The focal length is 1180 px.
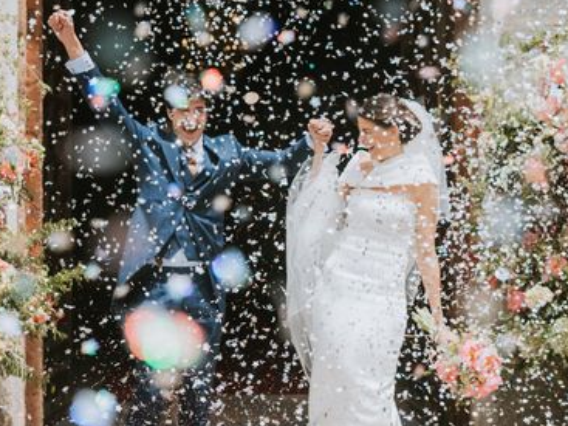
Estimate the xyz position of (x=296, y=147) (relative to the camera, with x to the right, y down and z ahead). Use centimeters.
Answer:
(6, -29, 525)

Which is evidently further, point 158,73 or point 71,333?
point 158,73

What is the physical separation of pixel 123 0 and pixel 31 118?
3.55 meters

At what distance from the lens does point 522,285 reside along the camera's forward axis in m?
5.77

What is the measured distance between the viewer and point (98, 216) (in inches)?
411

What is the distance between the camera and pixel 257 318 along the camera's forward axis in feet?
37.2

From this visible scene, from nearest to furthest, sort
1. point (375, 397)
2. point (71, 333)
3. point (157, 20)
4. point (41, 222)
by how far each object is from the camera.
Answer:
point (375, 397)
point (41, 222)
point (71, 333)
point (157, 20)

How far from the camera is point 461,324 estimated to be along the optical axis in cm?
636

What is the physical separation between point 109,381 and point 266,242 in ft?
8.94

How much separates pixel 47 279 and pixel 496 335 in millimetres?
2233

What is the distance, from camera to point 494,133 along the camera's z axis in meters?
5.83

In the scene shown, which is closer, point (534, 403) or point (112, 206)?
point (534, 403)

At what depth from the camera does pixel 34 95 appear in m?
6.29

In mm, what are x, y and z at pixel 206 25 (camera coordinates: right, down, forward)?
(-643, -1555, 9732)

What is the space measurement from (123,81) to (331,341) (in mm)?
5923

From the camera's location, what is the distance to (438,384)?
22.6 feet

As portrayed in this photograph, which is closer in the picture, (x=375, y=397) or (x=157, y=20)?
(x=375, y=397)

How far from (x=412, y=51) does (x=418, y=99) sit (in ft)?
1.56

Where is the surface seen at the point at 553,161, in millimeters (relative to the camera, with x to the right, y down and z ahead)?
(1295, -246, 5667)

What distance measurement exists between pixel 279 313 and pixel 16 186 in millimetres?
5317

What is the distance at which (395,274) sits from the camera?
200 inches

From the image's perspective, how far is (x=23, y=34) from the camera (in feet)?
20.4

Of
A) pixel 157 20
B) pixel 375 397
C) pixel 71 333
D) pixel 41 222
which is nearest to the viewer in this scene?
pixel 375 397
